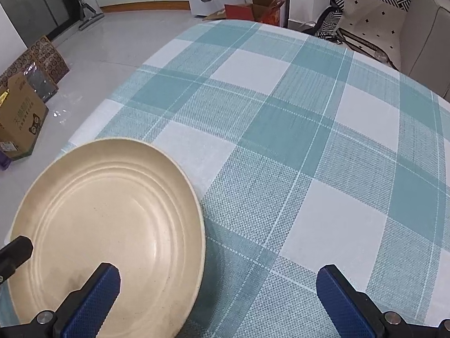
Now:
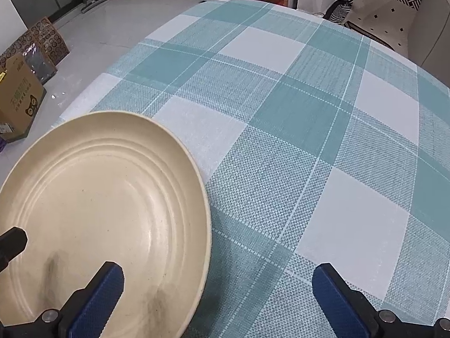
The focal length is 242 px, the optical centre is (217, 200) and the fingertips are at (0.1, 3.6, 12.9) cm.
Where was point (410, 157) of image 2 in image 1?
[389, 163]
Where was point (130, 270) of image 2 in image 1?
[138, 275]
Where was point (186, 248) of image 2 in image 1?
[186, 254]
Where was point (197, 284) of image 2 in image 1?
[194, 284]
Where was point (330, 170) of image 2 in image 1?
[310, 182]
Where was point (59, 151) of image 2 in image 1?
[71, 174]
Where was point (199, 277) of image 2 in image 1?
[195, 278]
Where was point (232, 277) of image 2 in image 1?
[225, 277]
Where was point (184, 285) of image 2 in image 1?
[184, 286]
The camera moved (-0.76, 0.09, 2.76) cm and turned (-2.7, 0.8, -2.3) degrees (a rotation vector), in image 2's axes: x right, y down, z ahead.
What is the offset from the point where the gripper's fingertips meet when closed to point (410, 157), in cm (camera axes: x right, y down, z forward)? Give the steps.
Same point in image 1: (389, 163)
Lens distortion: too large to triangulate
Estimated depth ≈ 16.3 cm
Right of the camera ≈ 17.4 cm
Down from the camera ≈ -3.8 cm
Offset = (right, down, depth) − fingertips = (17.4, -3.8, 16.3) − (0.1, 3.6, 12.9) = (17.3, -7.4, 3.4) cm
Between the fingers? no
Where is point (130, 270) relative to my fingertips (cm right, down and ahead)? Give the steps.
Same point in image 1: (138, 275)
Lens distortion: small
Without the rotation = (138, 275) rotated by (2.7, -0.8, 2.3) degrees = (133, 260)
Shift in y = 260 − 270 = -10 px
Pixels from centre = 260 − 200 = 60 px
Depth = (focal length × move down − pixels from centre × move ahead) ÷ shift = (242 × 0.09 − 60 × 2.76) ÷ (-10) = (21.78 − 165.6) ÷ (-10) = -143.82 ÷ (-10) = 14.4 cm
Right of the camera ≈ -5.6 cm
Down from the camera ≈ 4.6 cm
Offset = (right, down, depth) − fingertips = (-5.6, 4.6, 14.4) − (0.1, 3.6, 12.9) = (-5.7, 1.0, 1.5) cm
Between the fingers? no
